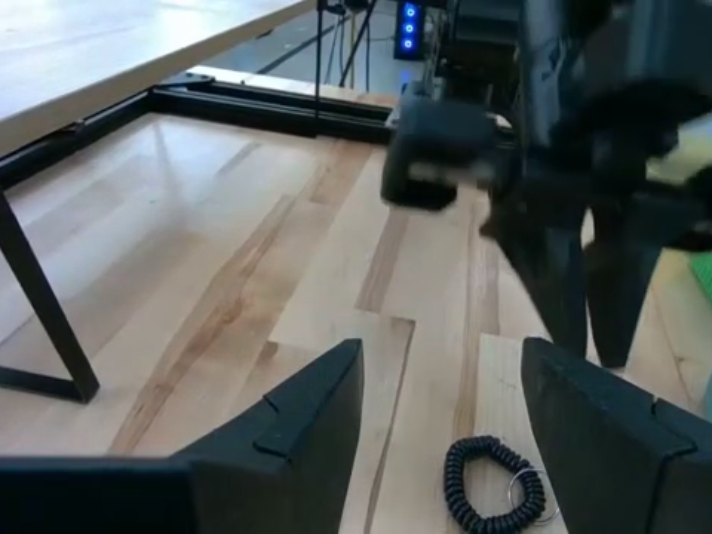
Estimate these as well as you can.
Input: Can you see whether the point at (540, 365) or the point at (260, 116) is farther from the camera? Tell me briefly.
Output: Looks like the point at (260, 116).
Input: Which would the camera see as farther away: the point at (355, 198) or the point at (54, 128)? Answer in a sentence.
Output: The point at (355, 198) is further away.
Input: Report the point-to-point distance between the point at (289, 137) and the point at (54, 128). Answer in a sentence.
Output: That's roughly 35.6 cm.
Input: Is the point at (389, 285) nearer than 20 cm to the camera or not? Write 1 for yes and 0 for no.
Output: 0
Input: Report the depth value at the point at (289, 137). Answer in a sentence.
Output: I'd say 55.3 cm.
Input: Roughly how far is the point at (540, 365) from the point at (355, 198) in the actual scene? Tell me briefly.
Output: Close to 37.2 cm.
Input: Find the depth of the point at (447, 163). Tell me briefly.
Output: 19.5 cm.
